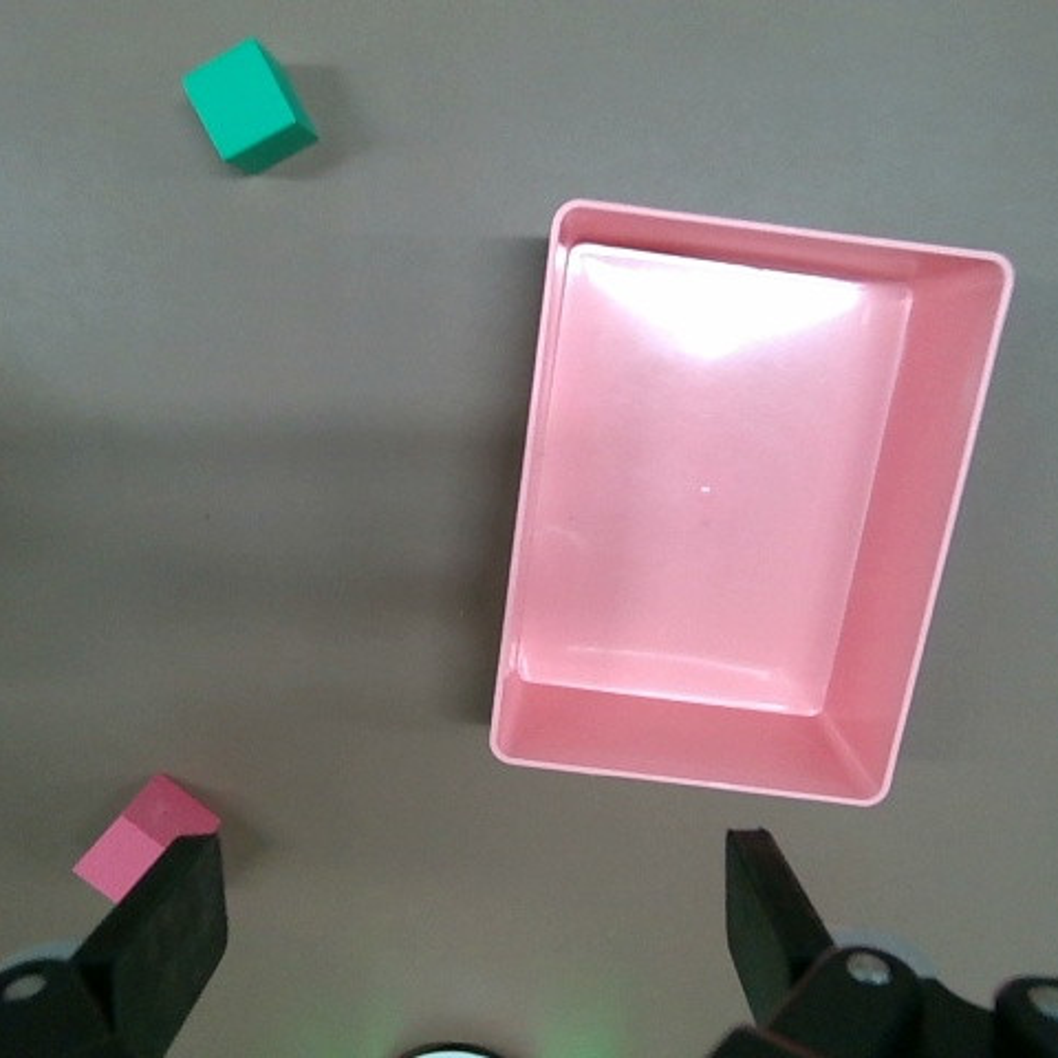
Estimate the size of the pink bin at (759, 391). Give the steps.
Physical size ≈ 32.3 cm
Edges: (715, 786), (785, 228)
Size in pixels = √((785 - 715)² + (786 - 228)²) = 562 px
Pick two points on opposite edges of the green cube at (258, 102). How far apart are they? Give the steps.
Physical size ≈ 5.5 cm
Edges: (206, 131), (291, 85)
Size in pixels = √((291 - 206)² + (131 - 85)²) = 97 px
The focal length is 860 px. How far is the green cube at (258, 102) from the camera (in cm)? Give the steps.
Distance from the camera = focal length · physical size / size in pixels = 860 · 5.5 / 97 = 48.8 cm
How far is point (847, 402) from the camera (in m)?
0.550
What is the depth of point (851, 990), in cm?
10.0
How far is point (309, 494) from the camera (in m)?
0.577
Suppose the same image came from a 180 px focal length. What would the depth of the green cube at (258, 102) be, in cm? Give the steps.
Distance from the camera = focal length · physical size / size in pixels = 180 · 5.5 / 97 = 10.2 cm
